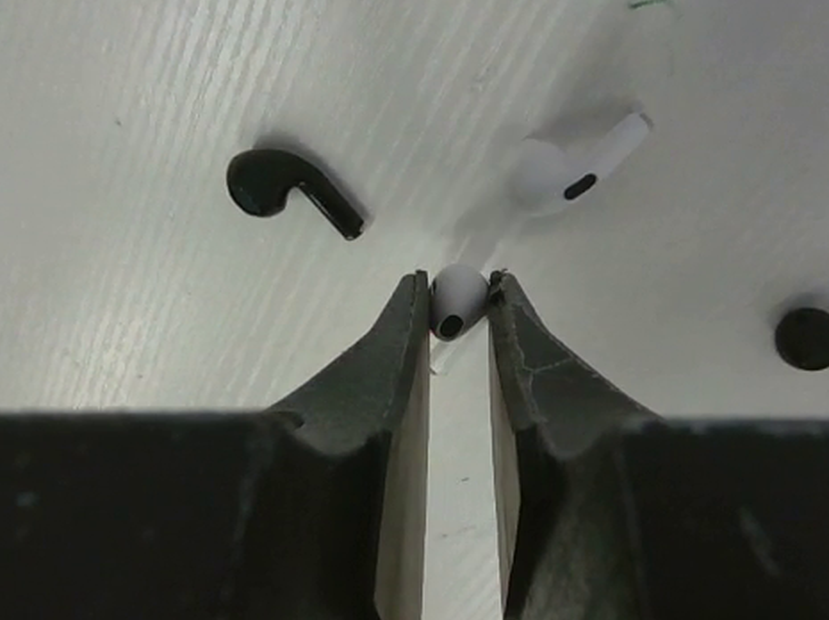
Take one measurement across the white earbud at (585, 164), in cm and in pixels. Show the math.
Physical size: about 2.7 cm
Endpoints: (511, 183), (629, 154)
Size in pixels = sqrt((629 - 511)^2 + (183 - 154)^2) = 122 px
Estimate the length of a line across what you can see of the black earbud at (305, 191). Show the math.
Physical size: about 2.8 cm
Endpoints: (227, 172), (351, 203)
Size in pixels = sqrt((351 - 227)^2 + (203 - 172)^2) = 128 px
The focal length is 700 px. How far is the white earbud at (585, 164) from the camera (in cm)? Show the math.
Distance = focal length * physical size / size in pixels = 700 * 2.7 / 122 = 15.5 cm
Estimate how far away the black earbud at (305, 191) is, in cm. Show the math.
Distance = focal length * physical size / size in pixels = 700 * 2.8 / 128 = 15.3 cm
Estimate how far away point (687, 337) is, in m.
0.171
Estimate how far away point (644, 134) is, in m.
0.145
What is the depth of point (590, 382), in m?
0.088
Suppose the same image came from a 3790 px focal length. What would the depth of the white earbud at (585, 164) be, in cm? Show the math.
Distance = focal length * physical size / size in pixels = 3790 * 2.7 / 122 = 83.9 cm
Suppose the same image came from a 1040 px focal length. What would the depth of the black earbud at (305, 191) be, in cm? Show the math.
Distance = focal length * physical size / size in pixels = 1040 * 2.8 / 128 = 22.8 cm
